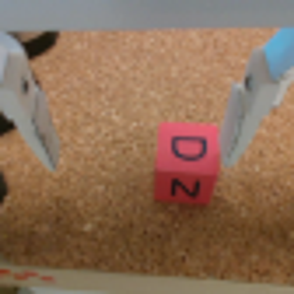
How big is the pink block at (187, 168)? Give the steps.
Real size ≈ 4.5 cm
Opposite edges: (187, 124), (187, 201)
Size in the image = 201 − 124 = 77 px
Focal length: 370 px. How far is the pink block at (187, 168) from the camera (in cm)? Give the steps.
Depth = focal length × real size / size in the image = 370 × 4.5 / 77 = 21.6 cm
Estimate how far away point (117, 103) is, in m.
0.270
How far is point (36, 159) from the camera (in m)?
0.241
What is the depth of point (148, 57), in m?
0.297
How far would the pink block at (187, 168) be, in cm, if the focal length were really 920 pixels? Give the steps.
Depth = focal length × real size / size in the image = 920 × 4.5 / 77 = 53.8 cm
